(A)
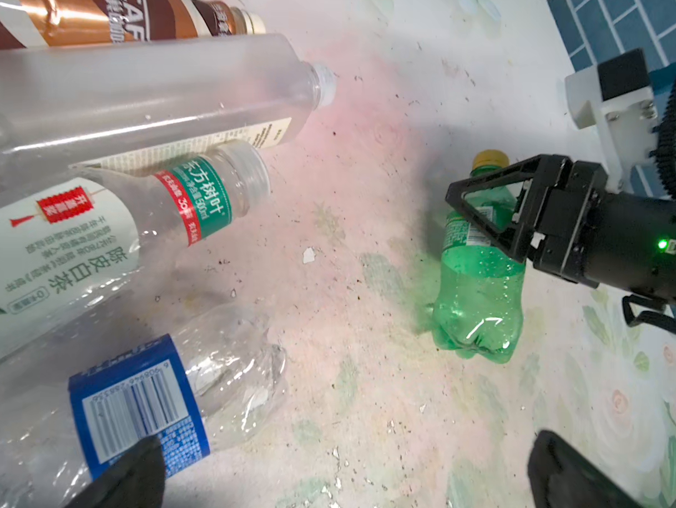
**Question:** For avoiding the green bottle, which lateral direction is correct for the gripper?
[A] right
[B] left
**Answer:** [B] left

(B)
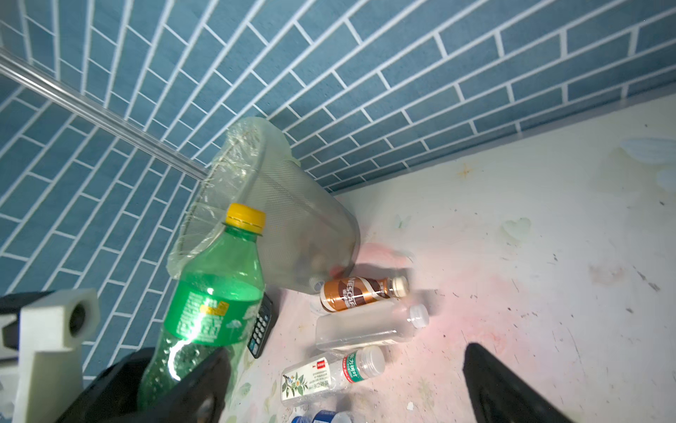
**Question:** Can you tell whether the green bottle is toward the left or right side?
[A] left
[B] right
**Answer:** [A] left

